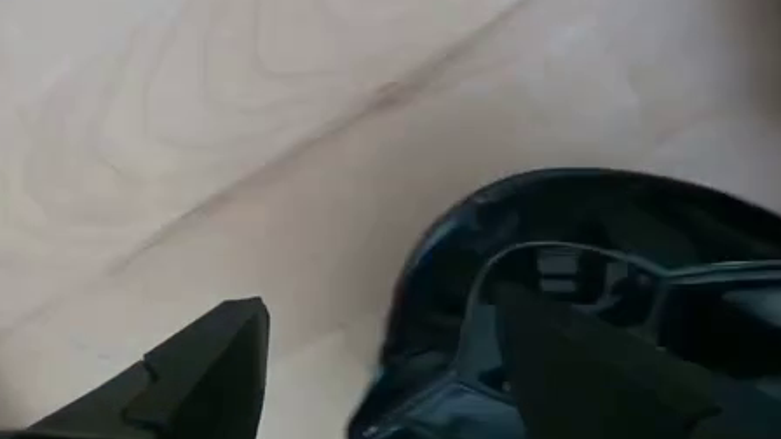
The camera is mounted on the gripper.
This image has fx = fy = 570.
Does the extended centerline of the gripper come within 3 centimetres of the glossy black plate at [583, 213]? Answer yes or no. No
